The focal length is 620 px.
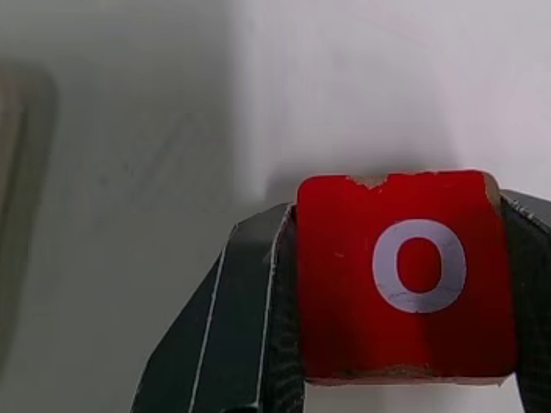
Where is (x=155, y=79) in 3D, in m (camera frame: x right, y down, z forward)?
(-0.024, -0.025, 0.124)

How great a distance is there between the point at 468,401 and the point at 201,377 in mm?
63

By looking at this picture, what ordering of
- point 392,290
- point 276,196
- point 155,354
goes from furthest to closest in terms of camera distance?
1. point 276,196
2. point 392,290
3. point 155,354

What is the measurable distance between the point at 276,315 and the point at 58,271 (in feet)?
0.187

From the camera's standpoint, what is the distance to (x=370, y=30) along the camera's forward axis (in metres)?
0.126

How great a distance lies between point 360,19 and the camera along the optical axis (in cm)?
12.7

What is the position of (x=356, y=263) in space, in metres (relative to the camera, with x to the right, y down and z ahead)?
(0.012, 0.008, 0.090)

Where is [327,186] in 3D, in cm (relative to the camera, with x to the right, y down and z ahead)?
(0.8, -0.3, 9.4)

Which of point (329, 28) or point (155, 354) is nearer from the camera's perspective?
point (155, 354)

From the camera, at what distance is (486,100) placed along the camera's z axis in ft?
0.403

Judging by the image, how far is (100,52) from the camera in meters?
0.125

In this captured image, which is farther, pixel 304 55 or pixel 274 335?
pixel 304 55

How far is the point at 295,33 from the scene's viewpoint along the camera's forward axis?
12.7 centimetres

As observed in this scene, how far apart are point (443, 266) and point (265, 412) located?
38mm

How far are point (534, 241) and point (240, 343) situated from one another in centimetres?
3.9

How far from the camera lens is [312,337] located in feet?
0.292

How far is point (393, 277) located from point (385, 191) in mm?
13

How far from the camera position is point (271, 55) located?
126mm

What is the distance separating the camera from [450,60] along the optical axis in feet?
0.409

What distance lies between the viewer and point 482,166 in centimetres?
12.0

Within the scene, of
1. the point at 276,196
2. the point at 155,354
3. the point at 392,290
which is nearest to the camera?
the point at 155,354

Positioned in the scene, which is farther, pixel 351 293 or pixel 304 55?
pixel 304 55

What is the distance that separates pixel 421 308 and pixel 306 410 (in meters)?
0.033
